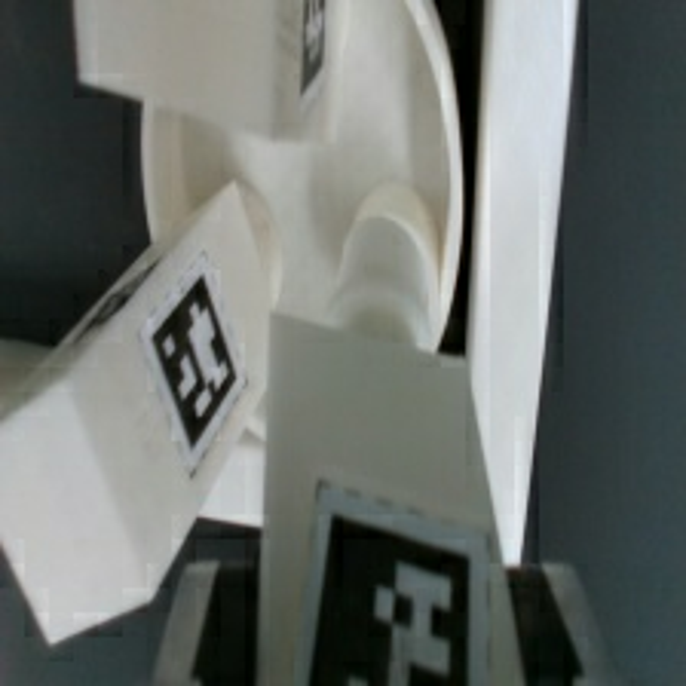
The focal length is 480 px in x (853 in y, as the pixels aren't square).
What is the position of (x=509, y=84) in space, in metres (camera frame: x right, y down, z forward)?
(0.045, -0.039, 0.134)

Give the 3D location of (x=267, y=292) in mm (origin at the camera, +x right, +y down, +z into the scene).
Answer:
(-26, -8, 157)

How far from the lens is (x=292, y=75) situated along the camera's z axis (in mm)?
97

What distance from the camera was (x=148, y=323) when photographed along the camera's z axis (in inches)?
4.83

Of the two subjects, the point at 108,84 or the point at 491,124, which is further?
the point at 491,124

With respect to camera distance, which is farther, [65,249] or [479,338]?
[65,249]

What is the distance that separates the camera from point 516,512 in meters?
0.170

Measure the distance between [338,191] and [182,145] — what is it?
5.6 centimetres

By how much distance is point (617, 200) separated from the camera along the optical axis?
0.163 metres

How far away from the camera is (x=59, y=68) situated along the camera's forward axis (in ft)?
0.615

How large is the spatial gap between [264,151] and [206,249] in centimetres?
3.9

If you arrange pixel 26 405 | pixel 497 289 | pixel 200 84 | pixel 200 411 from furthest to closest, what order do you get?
pixel 497 289 > pixel 200 411 > pixel 26 405 > pixel 200 84

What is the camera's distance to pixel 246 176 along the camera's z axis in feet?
0.567

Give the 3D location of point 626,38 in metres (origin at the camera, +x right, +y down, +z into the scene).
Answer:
(0.087, -0.052, 0.151)

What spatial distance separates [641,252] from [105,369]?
167 millimetres

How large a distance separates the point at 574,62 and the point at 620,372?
67 millimetres

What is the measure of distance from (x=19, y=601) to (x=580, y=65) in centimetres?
31.3

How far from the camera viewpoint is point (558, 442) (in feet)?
0.621

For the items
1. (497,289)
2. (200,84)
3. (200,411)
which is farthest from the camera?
(497,289)

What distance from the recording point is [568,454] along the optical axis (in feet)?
0.624

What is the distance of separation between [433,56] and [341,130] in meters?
0.040

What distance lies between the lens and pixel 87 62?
0.289ft

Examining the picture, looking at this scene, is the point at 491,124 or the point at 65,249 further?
the point at 65,249
